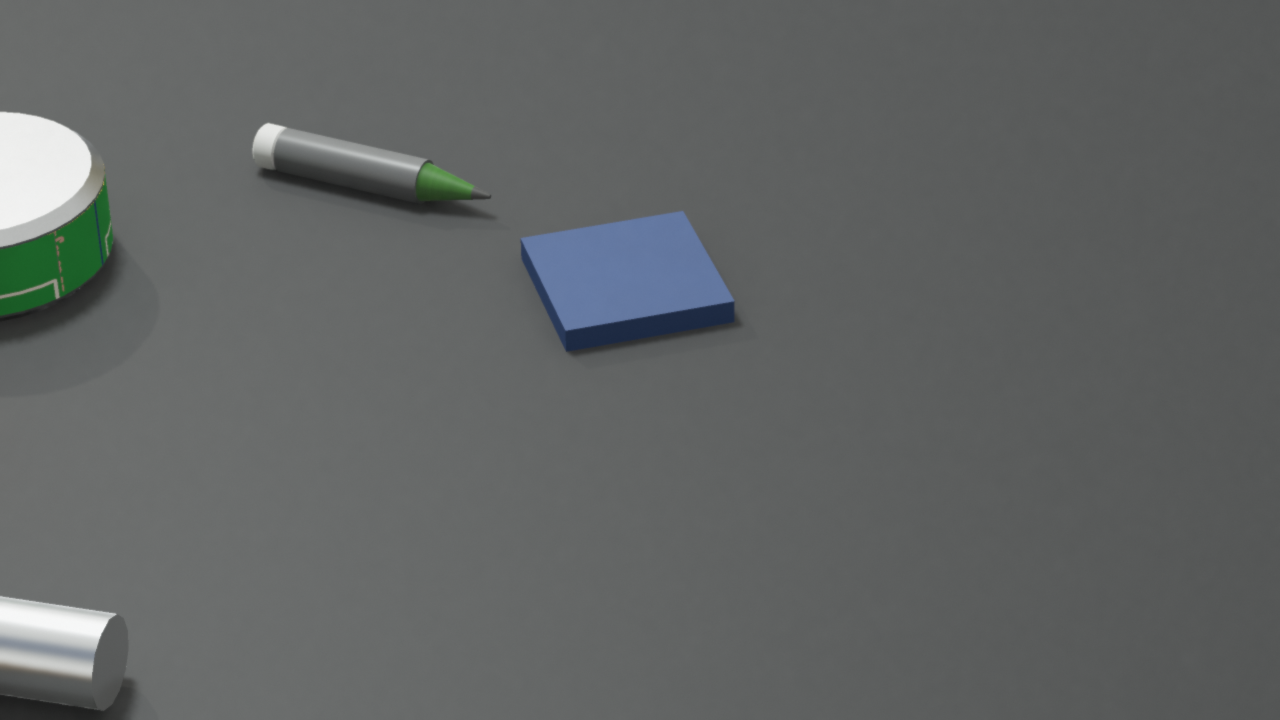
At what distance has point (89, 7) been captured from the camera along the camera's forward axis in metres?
1.191

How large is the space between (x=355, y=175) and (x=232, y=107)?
0.081 m

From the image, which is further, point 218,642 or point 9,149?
point 9,149

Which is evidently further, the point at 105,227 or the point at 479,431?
the point at 105,227

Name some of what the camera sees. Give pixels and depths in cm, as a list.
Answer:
- marker (358, 166): 107.0 cm

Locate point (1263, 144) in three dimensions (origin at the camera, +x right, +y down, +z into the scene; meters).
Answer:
(0.222, -0.077, 1.101)

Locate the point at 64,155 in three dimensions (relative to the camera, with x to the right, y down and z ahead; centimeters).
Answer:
(-19.3, -6.8, 103.5)

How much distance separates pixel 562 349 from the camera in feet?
3.284

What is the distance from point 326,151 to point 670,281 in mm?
140

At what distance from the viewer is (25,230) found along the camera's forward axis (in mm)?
1001

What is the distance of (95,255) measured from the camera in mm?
1029

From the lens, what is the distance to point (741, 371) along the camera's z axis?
0.990m

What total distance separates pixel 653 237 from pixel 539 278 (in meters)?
0.044

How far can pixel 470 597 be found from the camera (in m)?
0.899

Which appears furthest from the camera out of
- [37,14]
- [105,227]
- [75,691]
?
[37,14]

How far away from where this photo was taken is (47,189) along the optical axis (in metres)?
1.018

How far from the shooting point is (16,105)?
1.131 meters

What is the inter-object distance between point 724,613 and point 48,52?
412mm
